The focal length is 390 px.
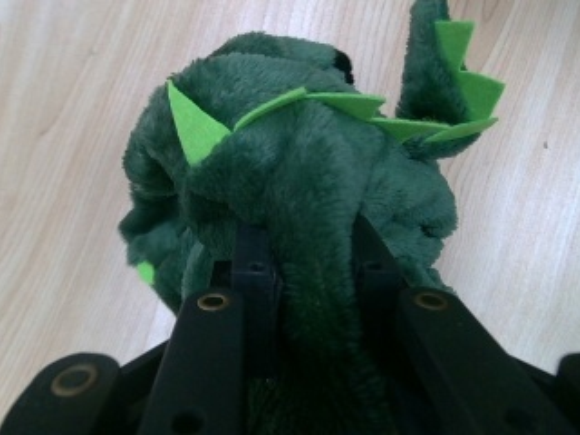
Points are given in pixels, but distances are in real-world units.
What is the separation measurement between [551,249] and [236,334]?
224 millimetres

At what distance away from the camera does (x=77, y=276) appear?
0.722ft

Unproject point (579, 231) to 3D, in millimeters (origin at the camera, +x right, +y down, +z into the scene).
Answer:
(157, 7, 227)

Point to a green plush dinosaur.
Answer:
(299, 182)

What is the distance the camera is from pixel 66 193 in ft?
0.726

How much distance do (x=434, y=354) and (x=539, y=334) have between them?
20.5cm

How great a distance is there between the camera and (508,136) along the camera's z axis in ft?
0.748

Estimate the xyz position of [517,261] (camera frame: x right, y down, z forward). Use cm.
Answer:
(12.4, 2.4, 22.6)

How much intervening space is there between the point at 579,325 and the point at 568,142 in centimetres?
10.0

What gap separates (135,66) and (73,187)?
0.080 m

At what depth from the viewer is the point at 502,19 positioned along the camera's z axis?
23.0 cm

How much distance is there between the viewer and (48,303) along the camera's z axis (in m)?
0.219

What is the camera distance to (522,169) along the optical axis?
0.228 meters

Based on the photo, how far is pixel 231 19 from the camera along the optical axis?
0.226 meters

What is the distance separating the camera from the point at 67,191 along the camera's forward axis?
0.221m
